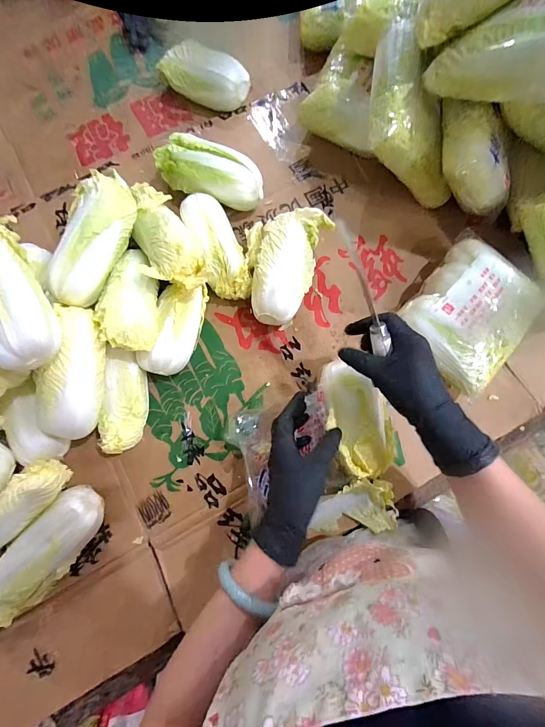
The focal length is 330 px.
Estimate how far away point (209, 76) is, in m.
0.53
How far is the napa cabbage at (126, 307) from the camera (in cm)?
41.2
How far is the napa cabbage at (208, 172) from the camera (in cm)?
49.9
